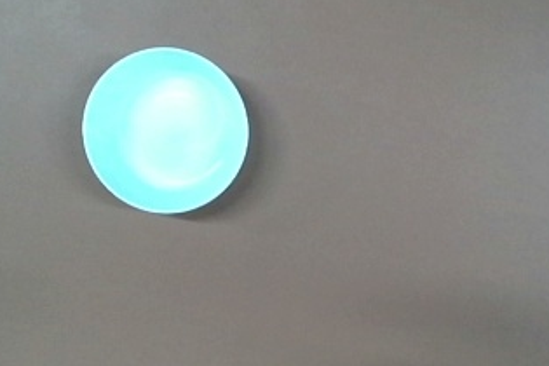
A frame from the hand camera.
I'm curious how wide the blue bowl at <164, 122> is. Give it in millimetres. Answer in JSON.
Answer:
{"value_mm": 123}
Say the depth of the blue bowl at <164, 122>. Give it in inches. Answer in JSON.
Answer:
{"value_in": 20.7}
